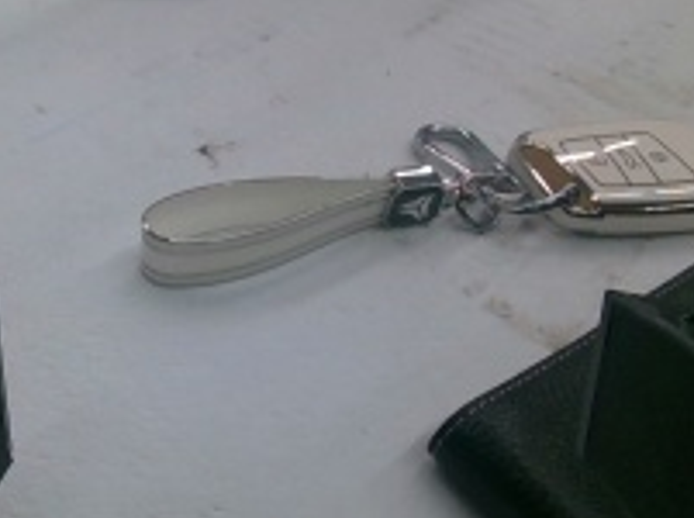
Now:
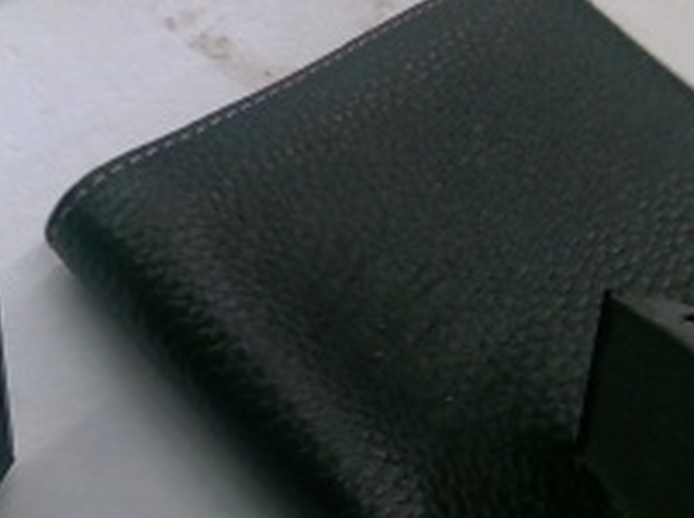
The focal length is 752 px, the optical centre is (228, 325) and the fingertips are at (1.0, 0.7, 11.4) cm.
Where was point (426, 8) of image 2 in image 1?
[662, 292]
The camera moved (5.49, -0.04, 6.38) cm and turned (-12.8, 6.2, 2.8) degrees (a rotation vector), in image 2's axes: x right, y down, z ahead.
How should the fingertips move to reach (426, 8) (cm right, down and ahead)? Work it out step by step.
Match in image 1: (662, 292)
Lens distortion: small
Corrected for the turn = (662, 292) rotated by (12.8, -6.2, -2.8) degrees = (567, 106)
Parallax in x = 567 - 426 = 141 px
Pixels from centre = 567 - 228 = 339 px
Depth = (focal length * move right - pixels from centre * move ahead) / parallax = (752 * 5.49 - 339 * 6.38) / 141 = (4128.48 - 2162.82) / 141 = 1965.66 / 141 = 13.9 cm
Right of the camera = (x - centre x) * depth / focal length = (426 - 228) * 13.9 / 752 = 3.7 cm
Down from the camera = (y - centre y) * depth / focal length = (8 - 325) * 13.9 / 752 = -5.9 cm
Offset = (right, down, depth) - fingertips = (3.7, -5.9, 13.9) - (1.0, 0.7, 11.4) = (2.7, -6.6, 2.5) cm
Between the fingers? no
